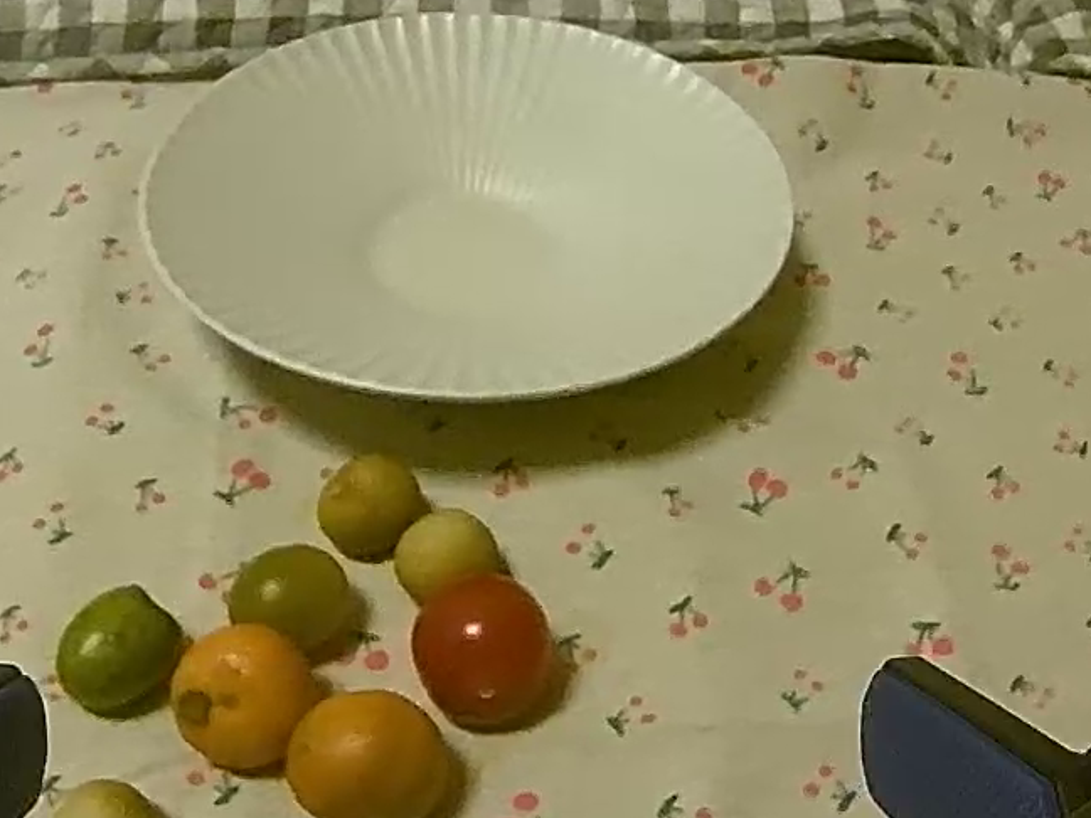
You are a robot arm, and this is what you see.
Question: To wedge a folded napkin into the gap between the red tomato seen at (487,653) and the smaller orange seen at (244,684), which side of the red tomato seen at (487,653) should it go against, from the camera's view: right or left?
Answer: left

Question: Sweeping sideways from the photo's centre, which direction gets you to the smaller orange seen at (244,684) before you hit the edge, left or right?
Answer: left

